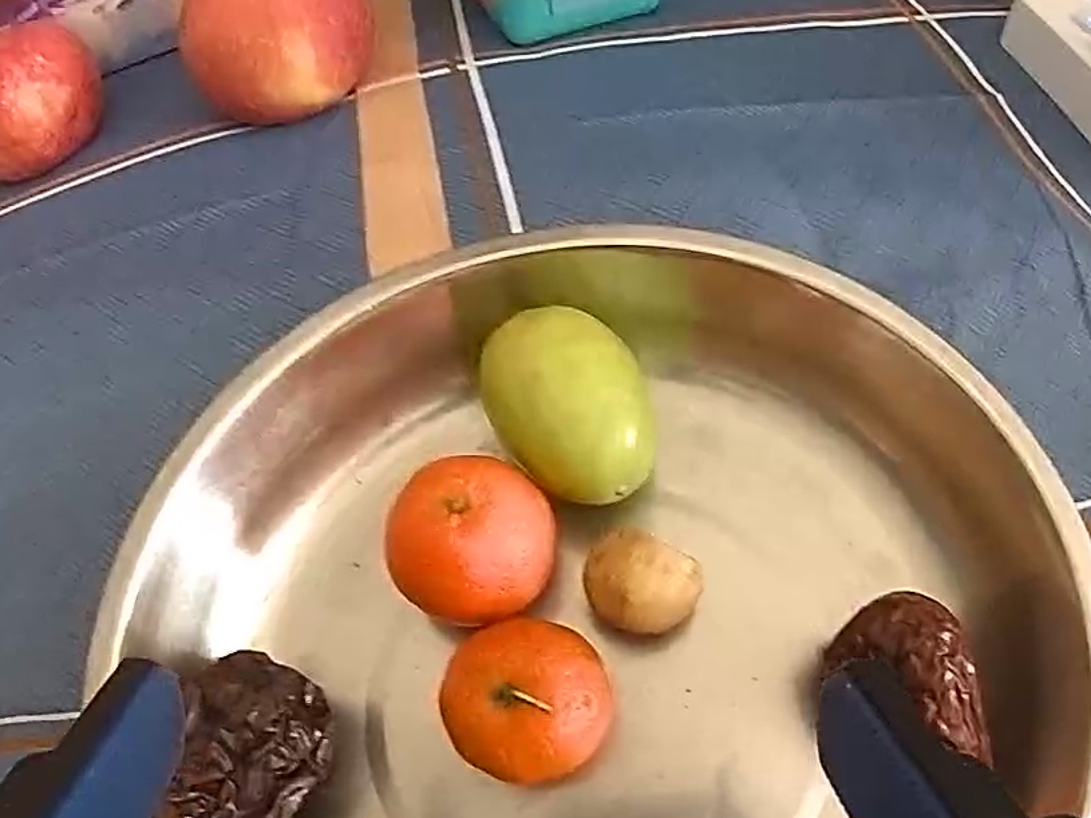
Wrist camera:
Width across the small brown nut-looking fruit at pixel column 643, row 587, please. [inches] Answer: Around 1.0 inches across.
Tell me how far into the scene the small brown nut-looking fruit at pixel column 643, row 587 sits, measured from the camera. [inches] Answer: Looks like 6.9 inches.
Which of the white power strip and the steel bowl is at the greater distance from the camera? Answer: the white power strip
